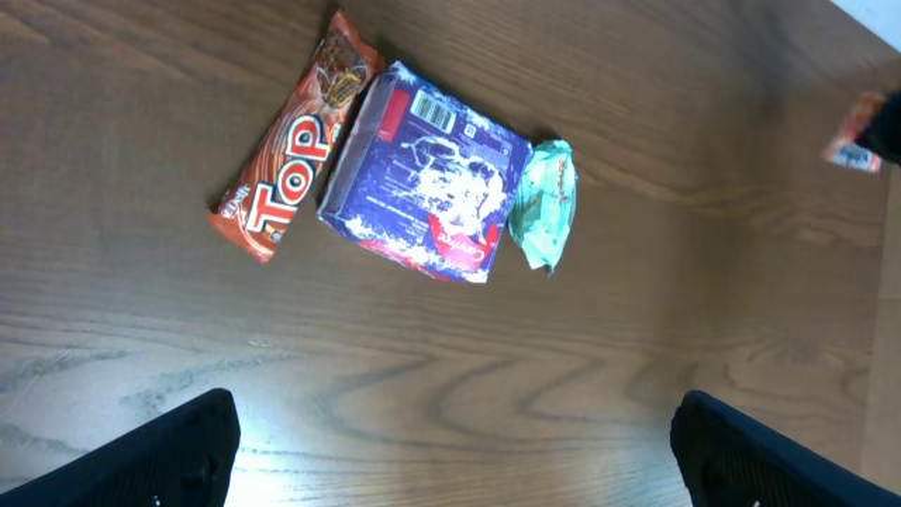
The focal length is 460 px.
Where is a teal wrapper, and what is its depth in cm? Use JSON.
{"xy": [542, 213], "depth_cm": 38.3}
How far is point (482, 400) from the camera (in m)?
0.415
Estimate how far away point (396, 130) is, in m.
0.307
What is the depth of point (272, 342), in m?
0.332
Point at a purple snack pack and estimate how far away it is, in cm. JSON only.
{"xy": [424, 183], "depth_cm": 31.7}
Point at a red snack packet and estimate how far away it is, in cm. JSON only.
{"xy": [251, 217], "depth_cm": 30.2}
